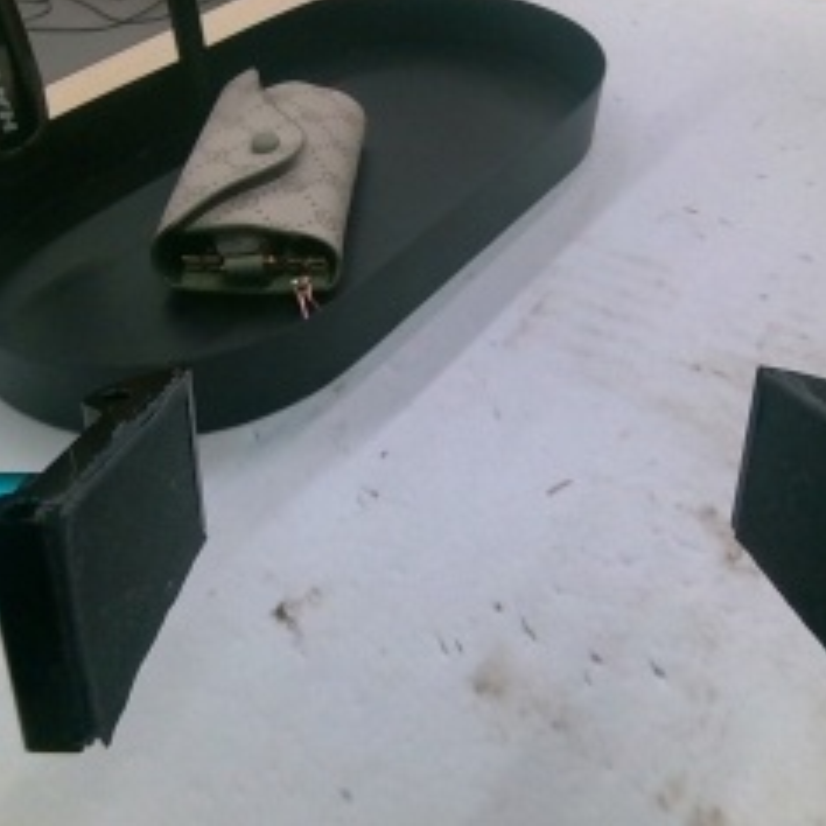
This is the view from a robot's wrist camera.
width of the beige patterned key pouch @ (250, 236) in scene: 5.6 cm
